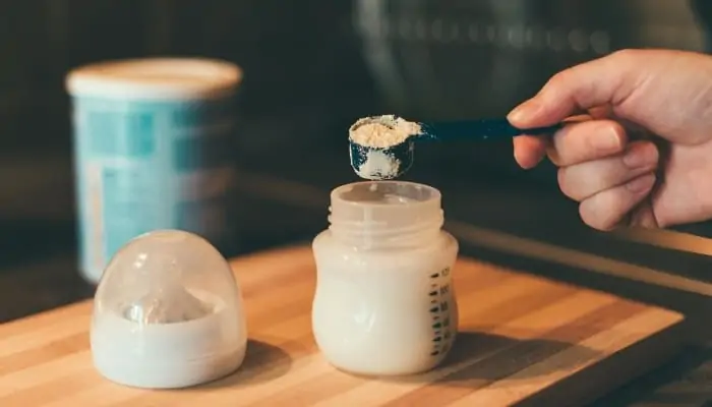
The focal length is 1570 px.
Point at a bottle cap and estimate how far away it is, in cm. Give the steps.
Pixel: (168, 313)
Endpoints: (139, 387), (196, 236)
Size in the image = √((196 - 139)² + (387 - 236)²) = 161 px
True size ≈ 8.4 cm
Depth = focal length × true size / size in the image = 1570 × 8.4 / 161 = 81.9 cm
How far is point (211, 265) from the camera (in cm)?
84.7
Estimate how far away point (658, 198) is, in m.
0.97
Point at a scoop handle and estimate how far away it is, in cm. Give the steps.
Pixel: (480, 129)
Endpoints: (421, 131), (562, 126)
Size in the image = √((562 - 421)² + (131 - 126)²) = 141 px
True size ≈ 7.7 cm
Depth = focal length × true size / size in the image = 1570 × 7.7 / 141 = 85.7 cm
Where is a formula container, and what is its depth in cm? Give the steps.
Pixel: (152, 152)
Endpoints: (95, 282), (180, 60)
Size in the image = √((180 - 95)² + (282 - 60)²) = 238 px
True size ≈ 14.8 cm
Depth = focal length × true size / size in the image = 1570 × 14.8 / 238 = 97.6 cm
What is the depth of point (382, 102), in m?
1.23
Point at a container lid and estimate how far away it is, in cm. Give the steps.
Pixel: (155, 78)
Endpoints: (65, 82), (240, 76)
Size in the image = √((240 - 65)² + (82 - 76)²) = 175 px
True size ≈ 11.0 cm
Depth = focal length × true size / size in the image = 1570 × 11.0 / 175 = 98.7 cm
